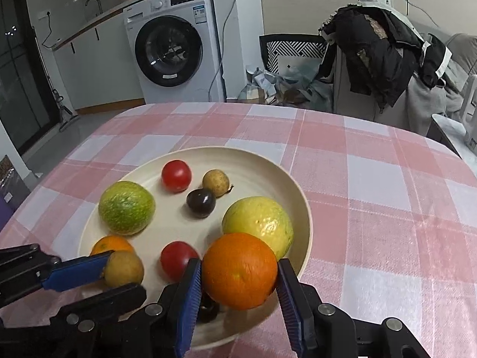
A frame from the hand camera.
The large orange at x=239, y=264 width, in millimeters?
The physical width of the large orange at x=239, y=264 comes out to 37 millimeters.
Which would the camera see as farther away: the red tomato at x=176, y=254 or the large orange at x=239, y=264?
Between the red tomato at x=176, y=254 and the large orange at x=239, y=264, the more distant from the lens is the red tomato.
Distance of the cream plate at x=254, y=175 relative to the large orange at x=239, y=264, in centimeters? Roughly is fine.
In the real scene, the large orange at x=239, y=264 and the cream plate at x=254, y=175 are separated by 13 centimeters, point to point.
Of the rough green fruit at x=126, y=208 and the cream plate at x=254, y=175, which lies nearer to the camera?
From the camera's viewpoint, the closer of the rough green fruit at x=126, y=208 and the cream plate at x=254, y=175 is the rough green fruit.
